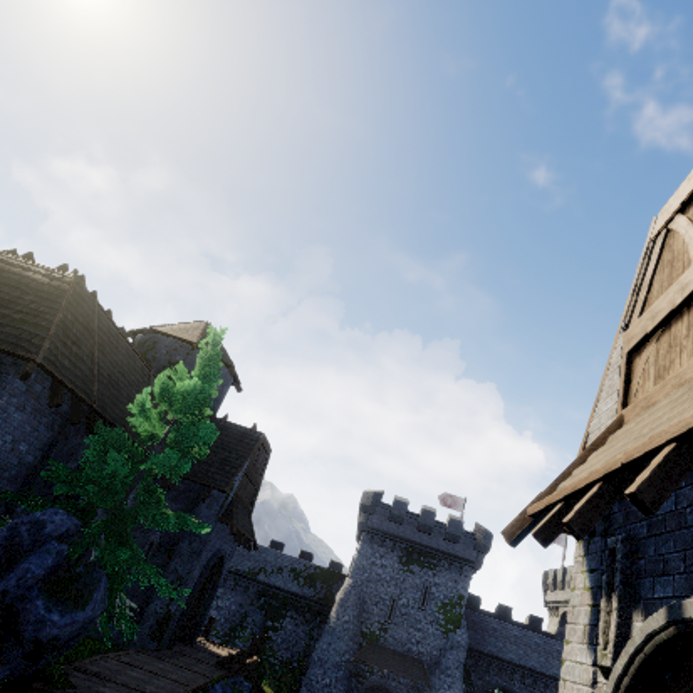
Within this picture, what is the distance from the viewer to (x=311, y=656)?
48044mm

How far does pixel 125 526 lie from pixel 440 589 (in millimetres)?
37374

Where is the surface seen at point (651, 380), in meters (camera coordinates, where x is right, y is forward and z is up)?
(3.73, 6.19, -0.40)

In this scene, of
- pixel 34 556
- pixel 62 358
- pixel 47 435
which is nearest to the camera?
pixel 34 556

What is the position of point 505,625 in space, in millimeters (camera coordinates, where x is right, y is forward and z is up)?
(14164, 48165, -23714)

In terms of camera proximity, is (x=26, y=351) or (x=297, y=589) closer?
(x=26, y=351)

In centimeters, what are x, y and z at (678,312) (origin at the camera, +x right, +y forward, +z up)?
(394, 588, 40)

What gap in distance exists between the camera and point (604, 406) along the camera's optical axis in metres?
7.27

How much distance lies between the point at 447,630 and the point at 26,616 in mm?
40382

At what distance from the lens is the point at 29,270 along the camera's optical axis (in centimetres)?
1729

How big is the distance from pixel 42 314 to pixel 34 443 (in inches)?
138

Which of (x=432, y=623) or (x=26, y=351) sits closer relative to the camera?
(x=26, y=351)

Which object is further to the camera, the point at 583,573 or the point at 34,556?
the point at 34,556

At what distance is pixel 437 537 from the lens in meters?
48.0

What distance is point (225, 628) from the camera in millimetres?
49097

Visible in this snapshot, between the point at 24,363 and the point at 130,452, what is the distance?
3.67 meters

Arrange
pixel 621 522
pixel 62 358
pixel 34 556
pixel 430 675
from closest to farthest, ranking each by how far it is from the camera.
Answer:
pixel 621 522 < pixel 34 556 < pixel 62 358 < pixel 430 675

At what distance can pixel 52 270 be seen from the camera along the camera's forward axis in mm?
17498

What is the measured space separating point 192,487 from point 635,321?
21842 mm

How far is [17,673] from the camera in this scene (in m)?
12.5

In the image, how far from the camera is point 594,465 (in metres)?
5.62

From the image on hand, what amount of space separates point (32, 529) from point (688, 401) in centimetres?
1372

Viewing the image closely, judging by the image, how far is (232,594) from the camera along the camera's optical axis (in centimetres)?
5006
